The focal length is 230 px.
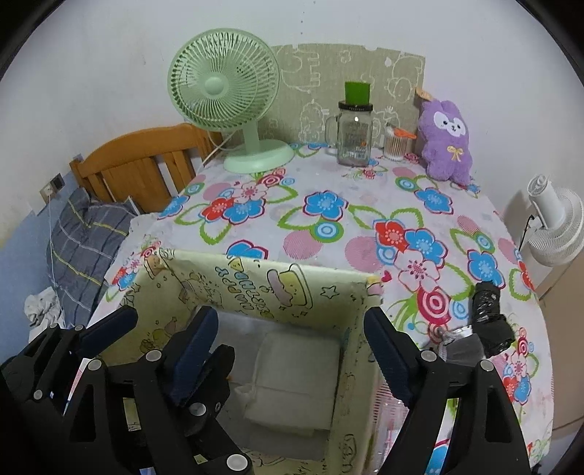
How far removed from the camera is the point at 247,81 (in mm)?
294

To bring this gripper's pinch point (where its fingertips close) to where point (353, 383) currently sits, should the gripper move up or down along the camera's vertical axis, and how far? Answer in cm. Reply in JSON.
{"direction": "down", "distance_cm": 4.6}

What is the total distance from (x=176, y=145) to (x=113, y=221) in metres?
0.413

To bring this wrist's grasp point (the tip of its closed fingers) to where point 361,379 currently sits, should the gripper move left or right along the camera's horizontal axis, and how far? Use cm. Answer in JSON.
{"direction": "right", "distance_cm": 4.0}

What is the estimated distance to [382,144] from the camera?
0.502 meters

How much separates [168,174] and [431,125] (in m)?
0.845

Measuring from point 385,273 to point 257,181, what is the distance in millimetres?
310

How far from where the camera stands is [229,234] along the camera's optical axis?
1.107 feet

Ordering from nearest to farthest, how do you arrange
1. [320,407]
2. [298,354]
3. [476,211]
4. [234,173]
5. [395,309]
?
[320,407] < [298,354] < [395,309] < [476,211] < [234,173]

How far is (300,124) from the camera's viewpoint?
53.6 centimetres

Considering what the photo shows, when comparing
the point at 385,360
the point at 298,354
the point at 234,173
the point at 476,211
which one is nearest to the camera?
the point at 385,360

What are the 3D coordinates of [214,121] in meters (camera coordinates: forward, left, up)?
(0.359, 0.144, 0.245)

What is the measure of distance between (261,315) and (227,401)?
0.093 m

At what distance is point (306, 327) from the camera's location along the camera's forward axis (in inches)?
7.85

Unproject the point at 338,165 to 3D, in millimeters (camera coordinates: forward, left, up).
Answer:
(464, -106, 188)

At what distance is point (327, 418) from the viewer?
0.137 meters

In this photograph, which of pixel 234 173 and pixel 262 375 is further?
pixel 234 173

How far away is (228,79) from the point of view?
0.283m

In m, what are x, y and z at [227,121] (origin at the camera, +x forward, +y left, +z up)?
(0.362, 0.118, 0.242)

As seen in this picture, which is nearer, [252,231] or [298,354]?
[298,354]

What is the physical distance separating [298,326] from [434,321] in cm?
15.8

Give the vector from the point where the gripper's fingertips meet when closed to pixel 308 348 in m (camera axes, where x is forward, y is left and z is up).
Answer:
(0.051, -0.015, -0.047)

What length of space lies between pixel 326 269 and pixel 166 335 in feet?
0.553

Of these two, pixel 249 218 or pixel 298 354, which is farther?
pixel 249 218

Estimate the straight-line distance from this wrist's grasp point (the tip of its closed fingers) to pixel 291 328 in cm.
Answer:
8.5

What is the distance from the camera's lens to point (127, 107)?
0.515 meters

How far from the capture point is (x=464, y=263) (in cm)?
25.5
